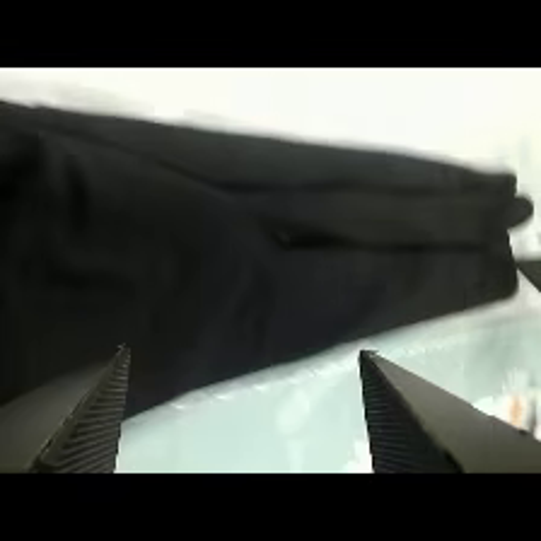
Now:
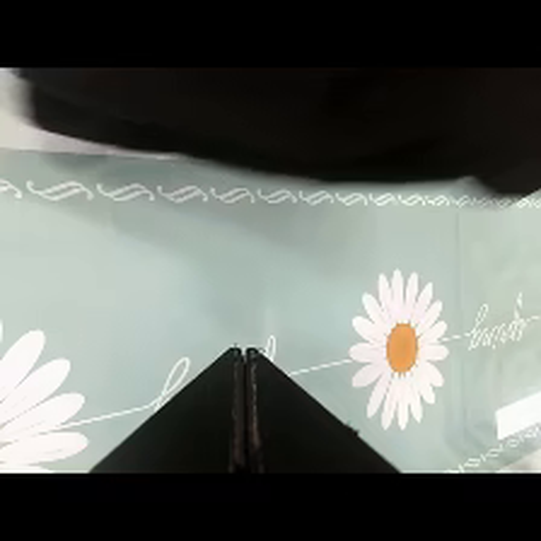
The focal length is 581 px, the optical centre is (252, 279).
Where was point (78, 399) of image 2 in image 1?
out of view
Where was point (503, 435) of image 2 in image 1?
out of view
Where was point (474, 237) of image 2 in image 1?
[445, 382]
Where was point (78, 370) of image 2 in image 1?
out of view
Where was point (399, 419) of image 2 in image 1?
out of view
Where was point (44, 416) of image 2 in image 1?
out of view
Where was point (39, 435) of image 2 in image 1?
out of view
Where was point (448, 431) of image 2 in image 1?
out of view
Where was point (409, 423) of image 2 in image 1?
out of view
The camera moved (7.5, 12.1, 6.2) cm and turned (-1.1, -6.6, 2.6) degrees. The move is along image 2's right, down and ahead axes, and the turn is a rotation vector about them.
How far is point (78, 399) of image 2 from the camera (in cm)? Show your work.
Same point in image 1: out of view, so can't triangulate
Estimated depth ≈ 28.7 cm
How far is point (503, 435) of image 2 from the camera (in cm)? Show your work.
Same point in image 1: out of view, so can't triangulate
Estimated depth ≈ 53.6 cm
